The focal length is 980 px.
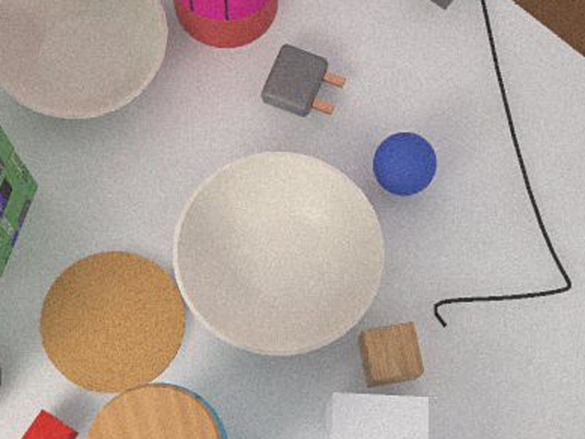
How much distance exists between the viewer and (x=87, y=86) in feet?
2.256

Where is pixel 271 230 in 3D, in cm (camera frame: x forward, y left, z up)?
(66.1, 1.4, -0.8)

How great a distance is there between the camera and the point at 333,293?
0.645 m

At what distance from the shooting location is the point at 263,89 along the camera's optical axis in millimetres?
680

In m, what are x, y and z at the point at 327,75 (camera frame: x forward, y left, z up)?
(0.690, -0.024, 0.100)

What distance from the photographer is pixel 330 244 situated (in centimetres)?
65.8

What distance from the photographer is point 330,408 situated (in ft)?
1.948

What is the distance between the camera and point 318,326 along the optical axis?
24.75 inches

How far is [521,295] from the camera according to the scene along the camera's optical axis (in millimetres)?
655

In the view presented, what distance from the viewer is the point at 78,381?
62.5cm

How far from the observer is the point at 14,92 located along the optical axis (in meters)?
0.649
